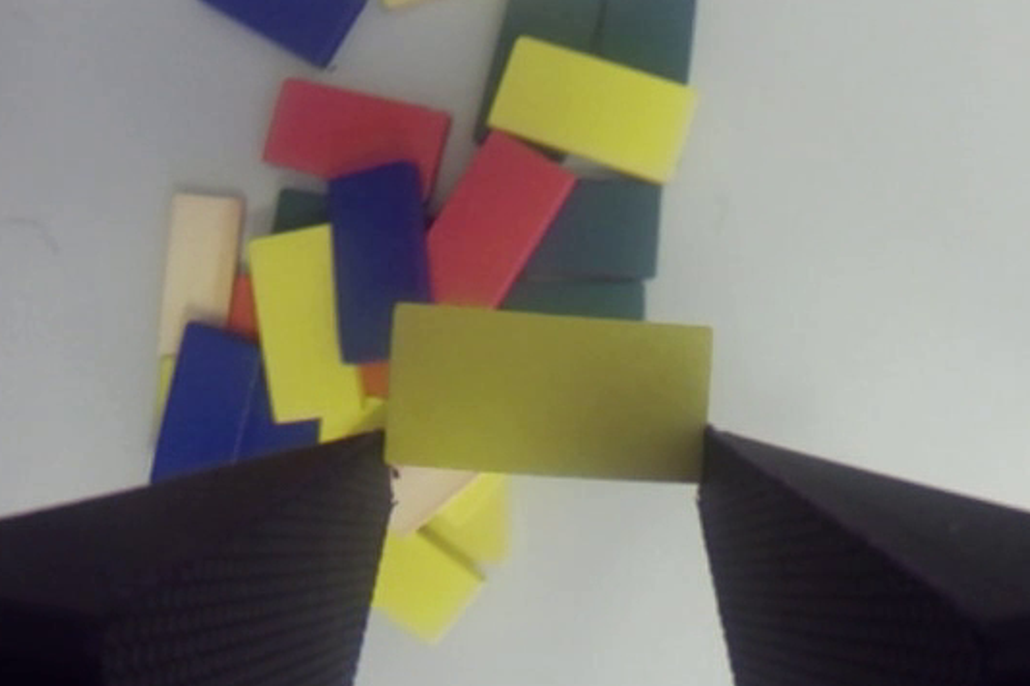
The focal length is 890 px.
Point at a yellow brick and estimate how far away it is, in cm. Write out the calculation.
Location: (584, 105)
Opposite edges: (502, 78), (685, 140)
Size in the image = sqrt((685 - 502)^2 + (140 - 78)^2) = 193 px
Physical size: about 4.2 cm
Distance from the camera = focal length * physical size / size in the image = 890 * 4.2 / 193 = 19.4 cm
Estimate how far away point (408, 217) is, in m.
0.187
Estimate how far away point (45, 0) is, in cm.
21.7
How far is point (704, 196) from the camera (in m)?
0.197
